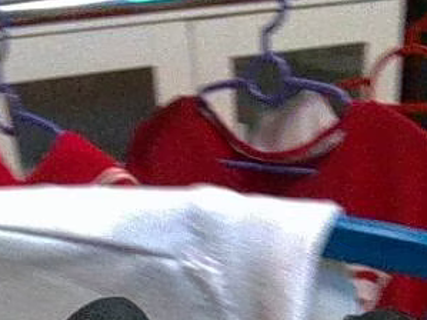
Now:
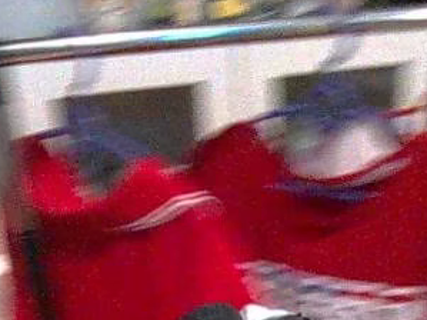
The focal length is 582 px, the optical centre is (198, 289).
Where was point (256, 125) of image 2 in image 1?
[200, 98]
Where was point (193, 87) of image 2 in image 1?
[152, 70]
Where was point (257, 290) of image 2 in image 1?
hidden
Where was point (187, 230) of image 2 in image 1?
hidden
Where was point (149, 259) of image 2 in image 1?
hidden
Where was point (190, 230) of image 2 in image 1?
hidden
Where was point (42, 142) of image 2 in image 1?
out of view
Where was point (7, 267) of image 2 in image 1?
out of view
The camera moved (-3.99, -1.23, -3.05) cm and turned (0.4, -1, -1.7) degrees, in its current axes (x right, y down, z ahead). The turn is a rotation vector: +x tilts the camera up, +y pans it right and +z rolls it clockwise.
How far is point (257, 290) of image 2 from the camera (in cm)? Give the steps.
Same point in image 1: hidden, so can't triangulate
Depth by eye ≈ 62.9 cm
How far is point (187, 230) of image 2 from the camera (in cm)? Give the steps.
Same point in image 1: hidden, so can't triangulate
Depth by eye ≈ 46.4 cm
